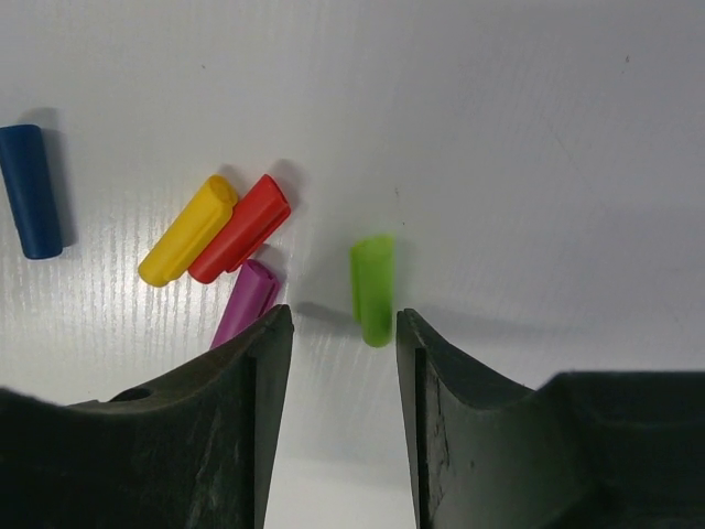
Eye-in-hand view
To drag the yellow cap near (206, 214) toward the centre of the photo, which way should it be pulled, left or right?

right

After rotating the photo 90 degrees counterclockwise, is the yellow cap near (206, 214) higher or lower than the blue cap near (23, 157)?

higher

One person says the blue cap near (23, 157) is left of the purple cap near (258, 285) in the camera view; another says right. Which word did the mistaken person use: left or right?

right

